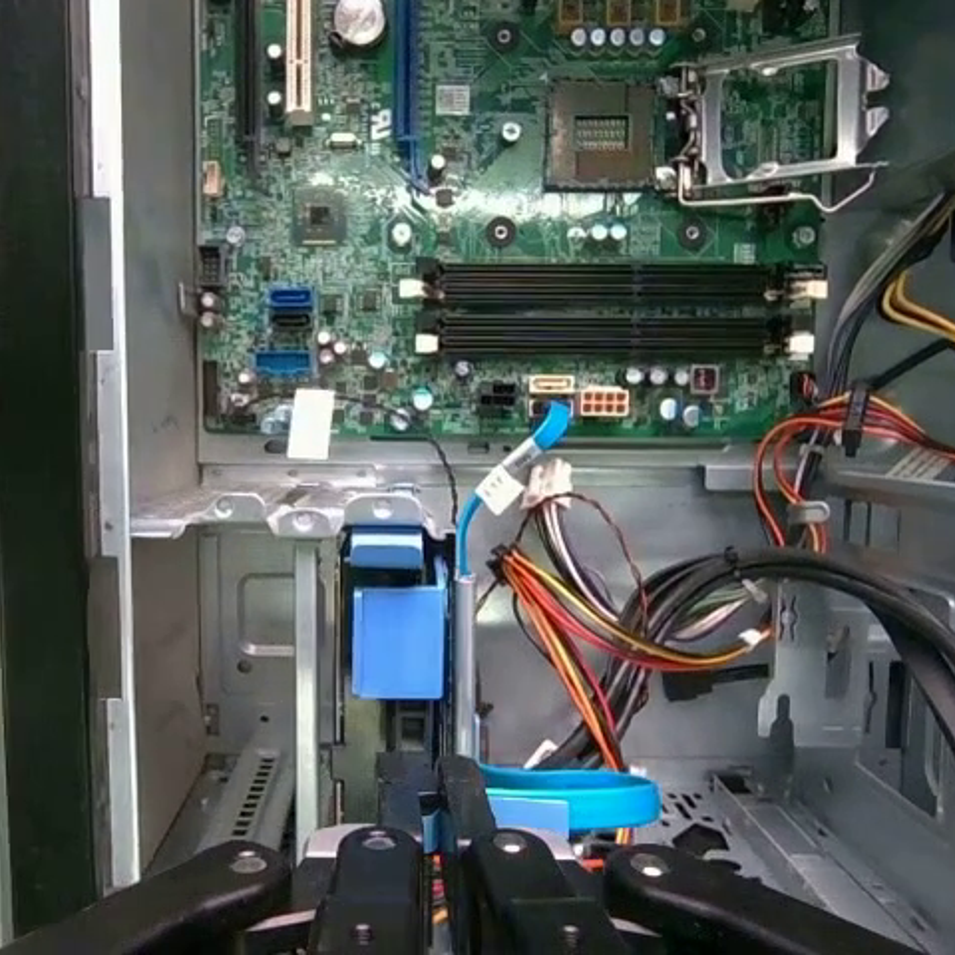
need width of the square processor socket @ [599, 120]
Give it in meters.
0.040
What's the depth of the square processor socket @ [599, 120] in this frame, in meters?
0.304
